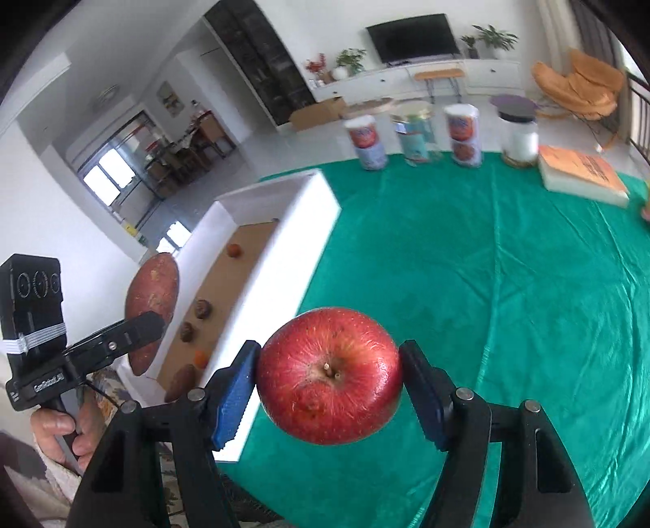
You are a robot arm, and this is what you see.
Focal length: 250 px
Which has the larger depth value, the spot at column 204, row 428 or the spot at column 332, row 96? spot at column 332, row 96
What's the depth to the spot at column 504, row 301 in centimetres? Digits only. 25.1
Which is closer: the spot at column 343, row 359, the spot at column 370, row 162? spot at column 343, row 359
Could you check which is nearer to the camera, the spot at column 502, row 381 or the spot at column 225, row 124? spot at column 502, row 381
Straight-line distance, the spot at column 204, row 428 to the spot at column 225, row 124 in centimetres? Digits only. 468.1
